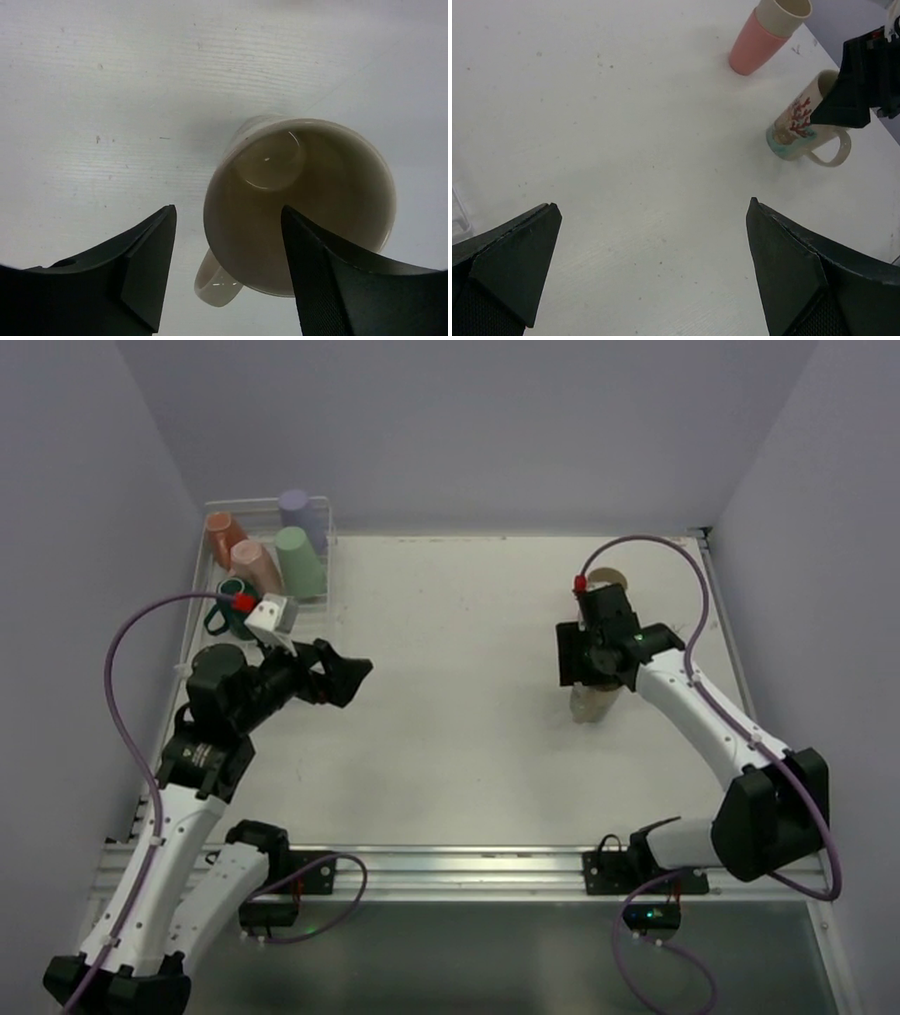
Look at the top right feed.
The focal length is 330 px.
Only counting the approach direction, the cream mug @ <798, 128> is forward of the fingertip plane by 30 centimetres.
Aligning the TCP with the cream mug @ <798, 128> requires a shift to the right.
